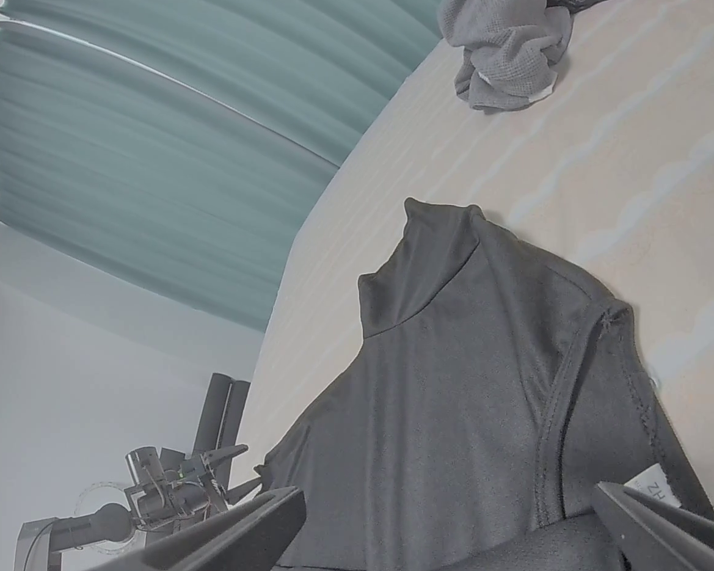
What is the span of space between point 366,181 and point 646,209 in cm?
66.4

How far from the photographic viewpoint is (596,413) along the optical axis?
104 mm

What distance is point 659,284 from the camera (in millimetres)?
103

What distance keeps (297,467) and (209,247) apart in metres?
2.108

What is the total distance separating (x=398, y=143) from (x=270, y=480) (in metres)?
0.671

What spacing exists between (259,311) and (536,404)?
2681mm

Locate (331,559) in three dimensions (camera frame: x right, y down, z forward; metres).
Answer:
(-0.039, 0.255, 0.239)

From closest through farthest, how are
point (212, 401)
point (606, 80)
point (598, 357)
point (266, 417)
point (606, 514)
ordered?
point (606, 514), point (598, 357), point (606, 80), point (266, 417), point (212, 401)

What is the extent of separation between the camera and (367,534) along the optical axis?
20.2 cm

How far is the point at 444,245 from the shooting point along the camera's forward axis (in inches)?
10.27

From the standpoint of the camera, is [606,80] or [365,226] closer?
[606,80]

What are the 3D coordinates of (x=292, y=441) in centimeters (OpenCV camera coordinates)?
(-10.1, 22.0, 43.3)

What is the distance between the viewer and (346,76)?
1383 millimetres

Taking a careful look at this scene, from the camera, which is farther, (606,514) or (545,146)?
(545,146)

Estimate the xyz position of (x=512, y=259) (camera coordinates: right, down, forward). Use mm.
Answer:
(89, -17, 171)

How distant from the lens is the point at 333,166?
1.721m

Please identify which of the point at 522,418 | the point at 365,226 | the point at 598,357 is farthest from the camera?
the point at 365,226

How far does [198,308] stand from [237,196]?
1151 millimetres

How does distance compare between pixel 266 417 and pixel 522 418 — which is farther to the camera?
pixel 266 417

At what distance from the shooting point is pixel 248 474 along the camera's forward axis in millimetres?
670

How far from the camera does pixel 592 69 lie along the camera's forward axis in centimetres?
20.4

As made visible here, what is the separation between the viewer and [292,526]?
0.079 meters

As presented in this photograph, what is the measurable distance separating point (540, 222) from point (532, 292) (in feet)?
0.217
